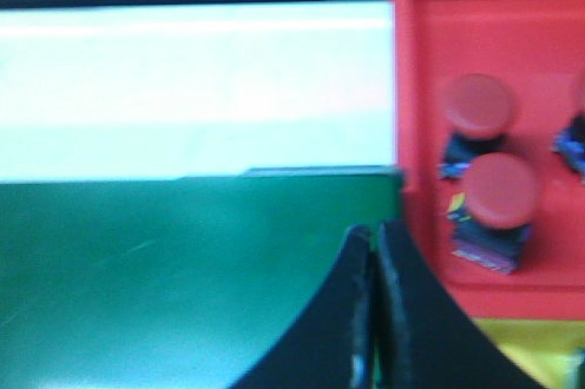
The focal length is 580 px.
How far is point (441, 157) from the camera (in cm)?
36.3
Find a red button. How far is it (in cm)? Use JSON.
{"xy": [479, 104], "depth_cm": 29.6}
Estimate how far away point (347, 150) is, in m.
0.376
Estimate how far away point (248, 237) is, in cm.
27.5
